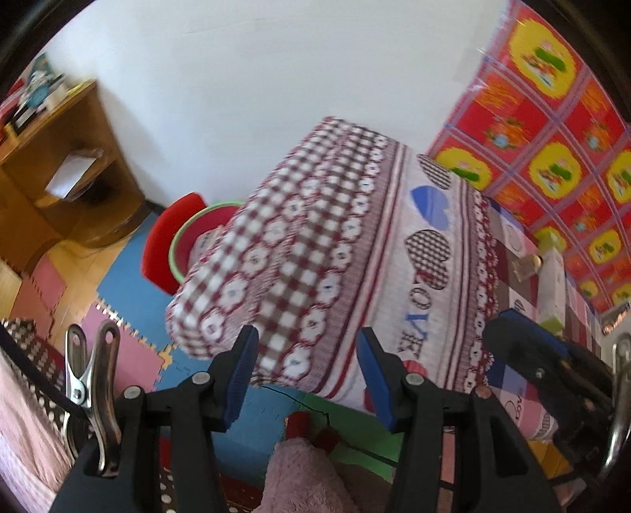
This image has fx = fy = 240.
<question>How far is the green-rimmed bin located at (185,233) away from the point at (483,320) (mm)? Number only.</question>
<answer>645</answer>
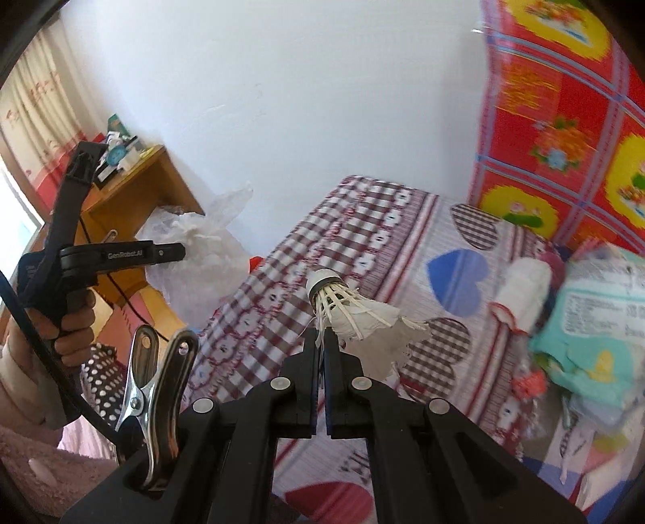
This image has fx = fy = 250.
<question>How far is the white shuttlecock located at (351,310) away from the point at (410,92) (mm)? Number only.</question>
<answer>256</answer>
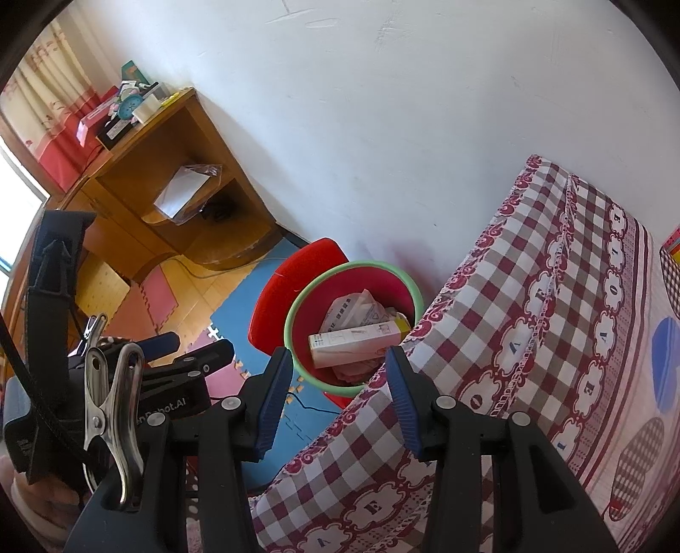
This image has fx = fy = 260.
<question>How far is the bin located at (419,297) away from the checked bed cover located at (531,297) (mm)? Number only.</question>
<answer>268</answer>
